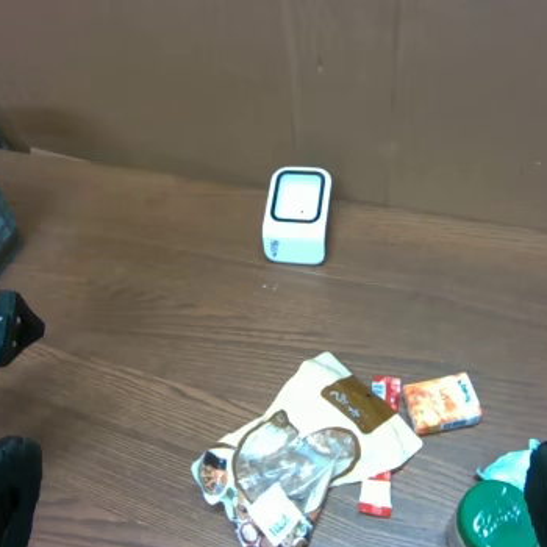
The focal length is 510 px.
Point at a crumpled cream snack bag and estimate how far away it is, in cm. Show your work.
Location: (307, 454)
Opposite edges: (233, 523), (374, 392)
Span in the image = √((374 - 233)² + (523 - 392)²) = 192 px
Real span ≈ 20.6 cm
Depth = focal length × real span / span in the image = 510 × 20.6 / 192 = 54.7 cm
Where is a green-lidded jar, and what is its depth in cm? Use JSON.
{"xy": [497, 524], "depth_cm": 42.4}
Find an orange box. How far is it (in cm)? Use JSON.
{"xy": [438, 402], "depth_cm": 55.8}
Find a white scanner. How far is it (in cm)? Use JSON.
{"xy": [297, 218], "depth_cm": 71.4}
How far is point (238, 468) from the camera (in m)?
0.537
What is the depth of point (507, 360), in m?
0.610
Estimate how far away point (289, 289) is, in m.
0.720
